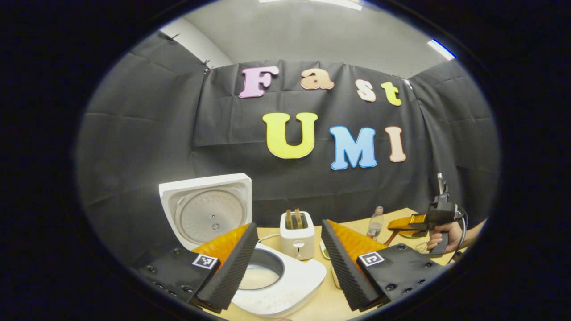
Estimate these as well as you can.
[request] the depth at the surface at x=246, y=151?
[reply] 0.871 metres
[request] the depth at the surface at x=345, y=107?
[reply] 0.875 metres
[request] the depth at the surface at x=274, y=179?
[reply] 0.882 metres
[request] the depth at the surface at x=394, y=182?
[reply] 0.867 metres
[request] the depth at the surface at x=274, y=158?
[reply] 0.882 metres
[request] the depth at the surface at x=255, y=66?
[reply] 0.866 metres
